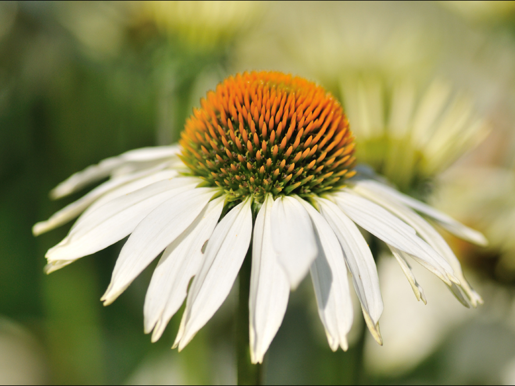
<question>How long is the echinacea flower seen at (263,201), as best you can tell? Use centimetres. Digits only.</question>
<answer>8.6</answer>
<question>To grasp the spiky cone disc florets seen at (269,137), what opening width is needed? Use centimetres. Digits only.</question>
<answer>3.5</answer>
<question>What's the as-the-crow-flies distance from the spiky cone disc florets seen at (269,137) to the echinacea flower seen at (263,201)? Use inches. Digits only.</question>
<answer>0.6</answer>
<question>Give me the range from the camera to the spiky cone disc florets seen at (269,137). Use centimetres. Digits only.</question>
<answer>12.1</answer>
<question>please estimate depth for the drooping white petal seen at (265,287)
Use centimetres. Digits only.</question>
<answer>9.6</answer>
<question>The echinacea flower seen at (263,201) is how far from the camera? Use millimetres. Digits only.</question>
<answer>114</answer>
